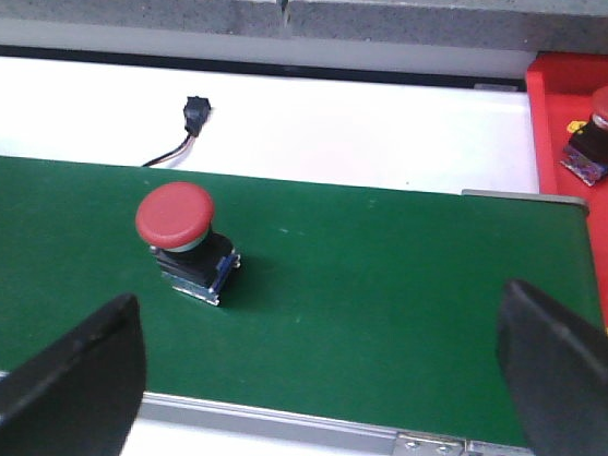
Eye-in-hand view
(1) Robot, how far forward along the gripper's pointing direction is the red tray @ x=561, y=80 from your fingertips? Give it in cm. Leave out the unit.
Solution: 38.1
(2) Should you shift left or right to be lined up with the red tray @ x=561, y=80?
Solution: right
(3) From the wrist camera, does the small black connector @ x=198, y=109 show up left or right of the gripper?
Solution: left
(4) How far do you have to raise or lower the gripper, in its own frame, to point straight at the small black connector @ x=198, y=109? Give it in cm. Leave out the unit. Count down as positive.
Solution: 3.9
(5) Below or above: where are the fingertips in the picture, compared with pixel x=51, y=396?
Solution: above
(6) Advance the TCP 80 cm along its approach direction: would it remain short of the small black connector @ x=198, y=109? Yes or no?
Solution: no
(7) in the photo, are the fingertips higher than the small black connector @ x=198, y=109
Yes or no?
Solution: no
